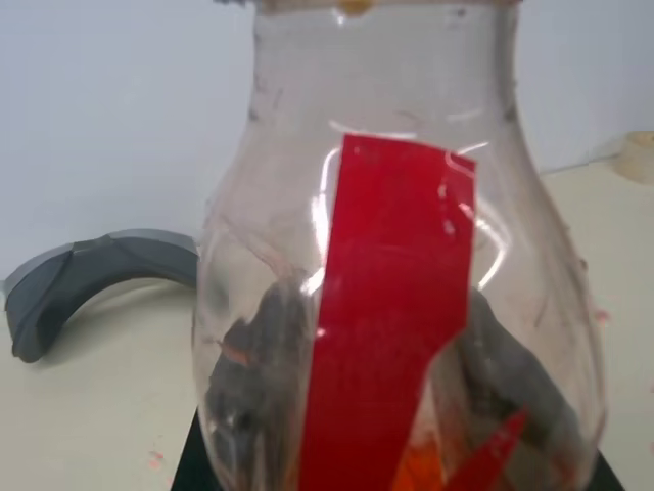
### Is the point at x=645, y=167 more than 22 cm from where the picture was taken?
Yep

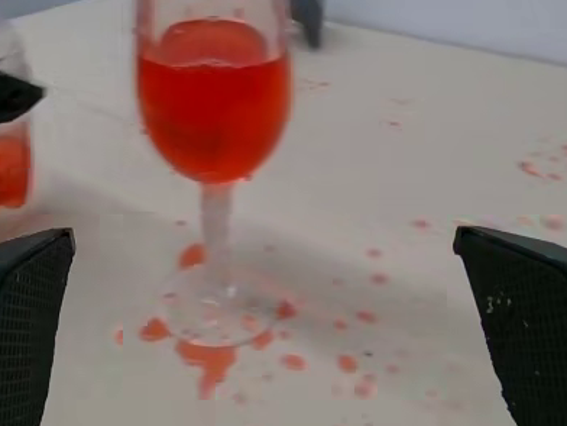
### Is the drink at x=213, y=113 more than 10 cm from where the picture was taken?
Yep

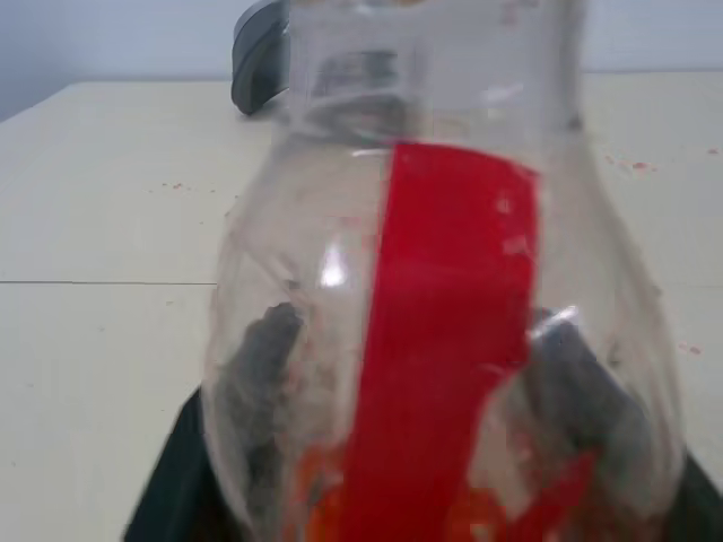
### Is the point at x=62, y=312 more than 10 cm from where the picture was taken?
Yep

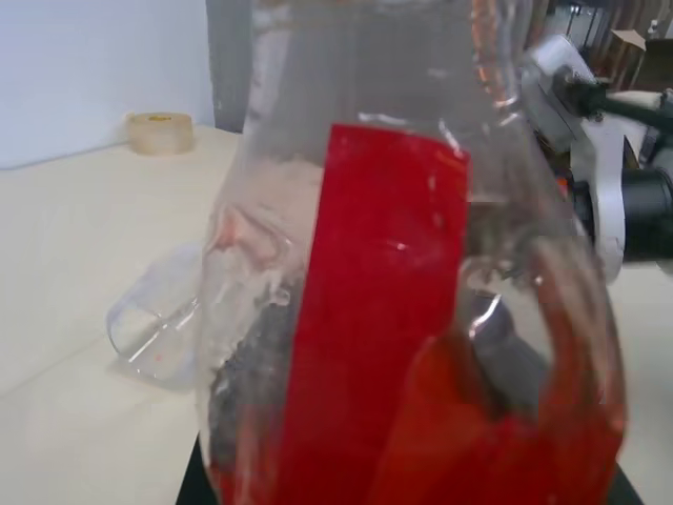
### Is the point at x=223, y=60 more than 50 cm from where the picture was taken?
Yep

